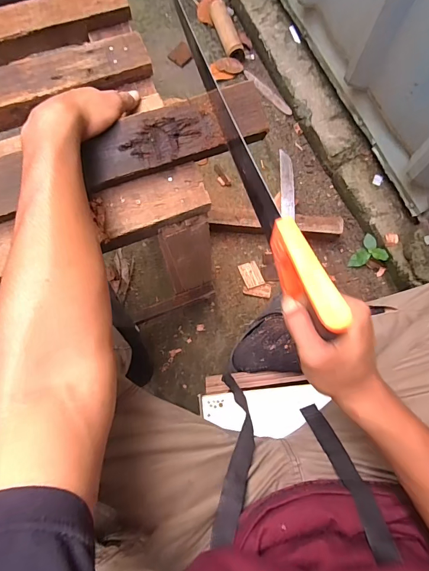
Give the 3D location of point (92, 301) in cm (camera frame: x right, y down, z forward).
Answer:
(-9.1, 1.1, 27.6)

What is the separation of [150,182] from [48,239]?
0.168 metres

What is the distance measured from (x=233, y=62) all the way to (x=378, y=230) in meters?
0.607

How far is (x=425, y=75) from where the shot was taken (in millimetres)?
604

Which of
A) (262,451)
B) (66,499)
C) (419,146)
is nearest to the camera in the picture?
(66,499)

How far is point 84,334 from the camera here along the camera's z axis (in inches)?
10.25

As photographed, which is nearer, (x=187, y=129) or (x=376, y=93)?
(x=187, y=129)

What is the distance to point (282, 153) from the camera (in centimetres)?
83.9

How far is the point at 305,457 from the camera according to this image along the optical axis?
42.4cm

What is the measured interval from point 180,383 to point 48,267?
555 mm

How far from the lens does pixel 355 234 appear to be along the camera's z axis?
85.6cm

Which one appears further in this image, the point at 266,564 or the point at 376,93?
the point at 376,93

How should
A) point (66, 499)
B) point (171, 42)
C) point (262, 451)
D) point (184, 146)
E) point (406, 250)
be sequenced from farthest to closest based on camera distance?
point (171, 42) → point (406, 250) → point (262, 451) → point (184, 146) → point (66, 499)

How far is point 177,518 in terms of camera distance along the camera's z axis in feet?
1.167

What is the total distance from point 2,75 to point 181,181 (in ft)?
0.884

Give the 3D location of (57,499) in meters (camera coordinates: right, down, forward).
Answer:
(-0.079, 0.106, 0.191)

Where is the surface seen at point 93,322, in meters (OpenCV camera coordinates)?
(-0.088, 0.026, 0.270)

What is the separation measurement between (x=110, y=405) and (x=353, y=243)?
0.746 metres

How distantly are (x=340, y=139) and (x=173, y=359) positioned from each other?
25.26 inches

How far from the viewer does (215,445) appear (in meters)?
0.407

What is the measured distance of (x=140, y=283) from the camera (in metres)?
0.832

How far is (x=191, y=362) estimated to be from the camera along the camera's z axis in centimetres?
79.1
